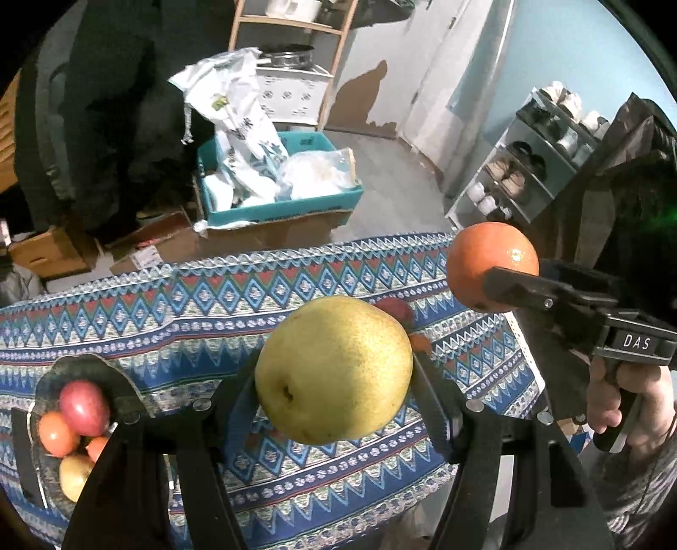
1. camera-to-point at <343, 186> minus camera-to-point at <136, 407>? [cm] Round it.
In this image, the point at <343, 186> is behind the point at <136, 407> by roughly 37 cm.
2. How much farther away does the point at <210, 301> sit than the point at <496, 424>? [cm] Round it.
How much farther the point at <210, 301> is than the point at <496, 424> from the camera: 25 cm.
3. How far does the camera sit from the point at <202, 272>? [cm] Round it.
From the lens, the point at <202, 272> is about 32 cm away.
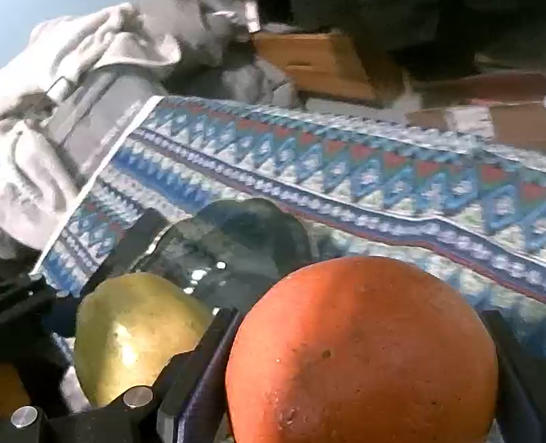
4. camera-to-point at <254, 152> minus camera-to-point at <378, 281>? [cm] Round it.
In this image, the point at <254, 152> is behind the point at <378, 281> by roughly 40 cm.
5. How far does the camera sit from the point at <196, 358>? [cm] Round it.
From the lens, the point at <196, 358> is about 9 cm away.
